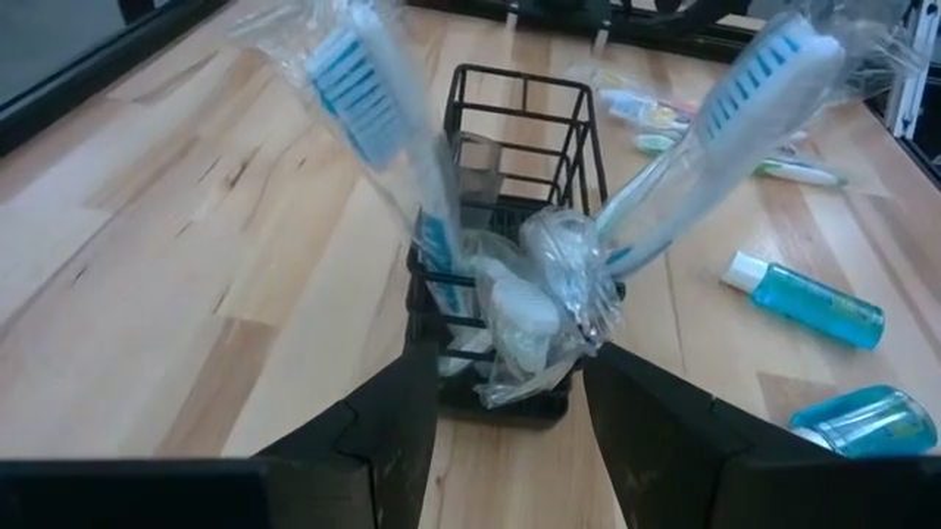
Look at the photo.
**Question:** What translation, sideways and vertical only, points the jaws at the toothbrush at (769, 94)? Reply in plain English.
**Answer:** Move 4.4 cm right and 5.6 cm up.

